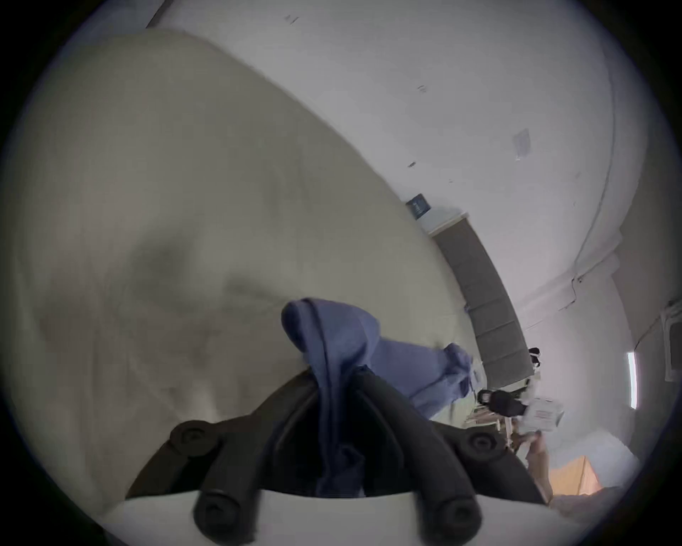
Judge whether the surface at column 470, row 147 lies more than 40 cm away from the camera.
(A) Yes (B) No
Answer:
(A) Yes
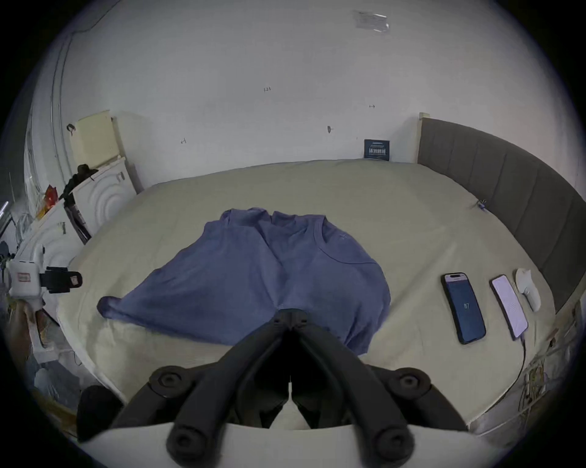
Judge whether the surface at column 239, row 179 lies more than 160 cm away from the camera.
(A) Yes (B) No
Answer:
(B) No
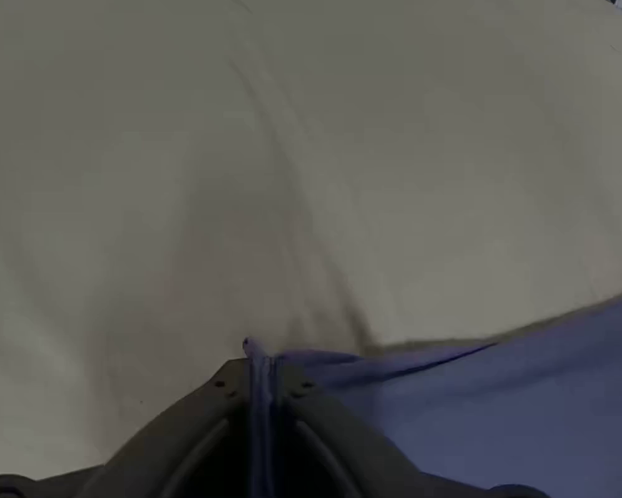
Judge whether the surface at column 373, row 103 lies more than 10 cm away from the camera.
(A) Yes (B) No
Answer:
(A) Yes
